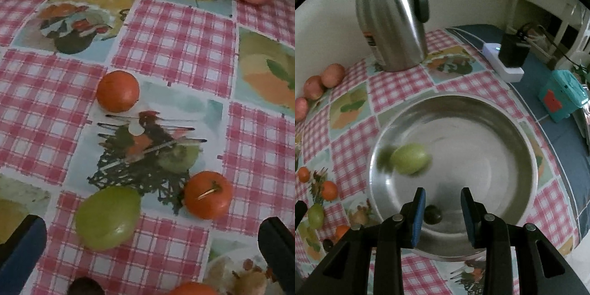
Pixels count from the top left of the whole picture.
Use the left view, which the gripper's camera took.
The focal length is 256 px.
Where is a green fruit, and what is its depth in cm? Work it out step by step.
Location: (107, 217)
Endpoints: (97, 191), (122, 243)
Size in pixels = √((122 − 97)² + (243 − 191)²) = 58 px
True size ≈ 3.9 cm
Depth = focal length × true size / size in pixels = 256 × 3.9 / 58 = 17.2 cm
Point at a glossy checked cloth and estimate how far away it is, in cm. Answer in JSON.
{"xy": [171, 45], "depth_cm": 25.7}
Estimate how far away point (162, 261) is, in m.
0.179
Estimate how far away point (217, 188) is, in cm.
17.3
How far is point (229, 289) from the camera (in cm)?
17.3
